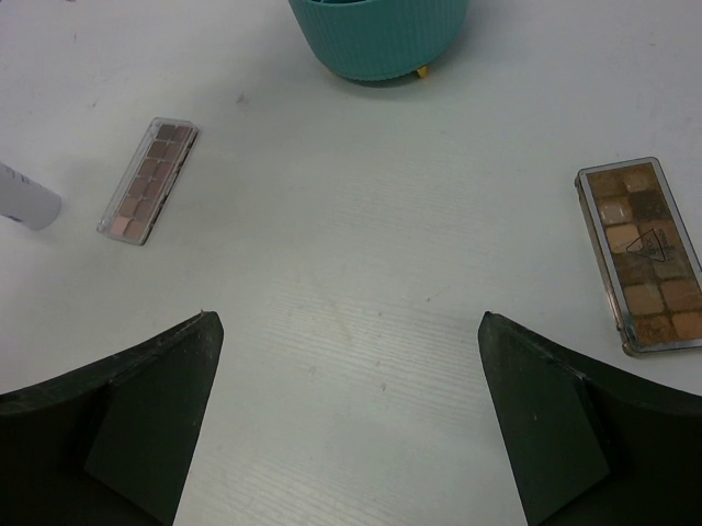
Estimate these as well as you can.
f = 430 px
Moving the white bottle at (27, 203) over to the brown eyeshadow palette at (649, 265) requires a horizontal shift in the frame to the right.
toward the brown eyeshadow palette at (649, 265), the camera-relative depth direction for the white bottle at (27, 203): closer
